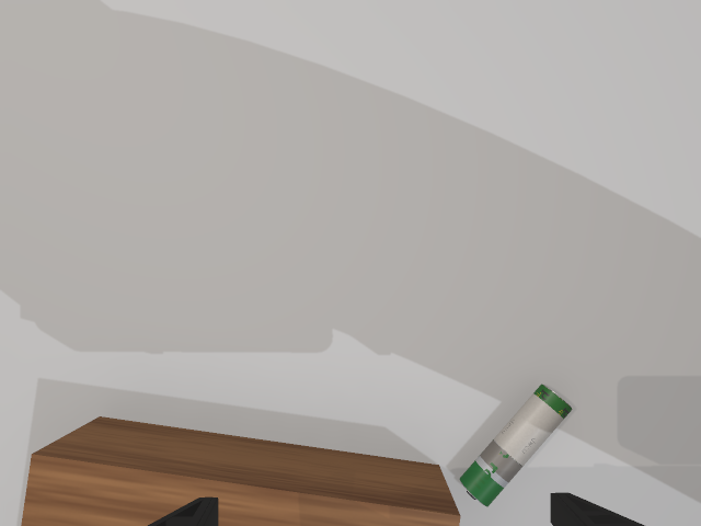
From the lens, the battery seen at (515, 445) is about 8.0 in away.
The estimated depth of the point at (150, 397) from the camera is 8.7 in.
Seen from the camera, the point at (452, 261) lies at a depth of 8.6 in.
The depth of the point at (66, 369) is 8.7 in.
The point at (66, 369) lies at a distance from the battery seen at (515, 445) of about 7.1 in.
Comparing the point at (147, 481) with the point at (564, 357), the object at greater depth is the point at (564, 357).
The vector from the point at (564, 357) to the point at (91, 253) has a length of 7.8 in.
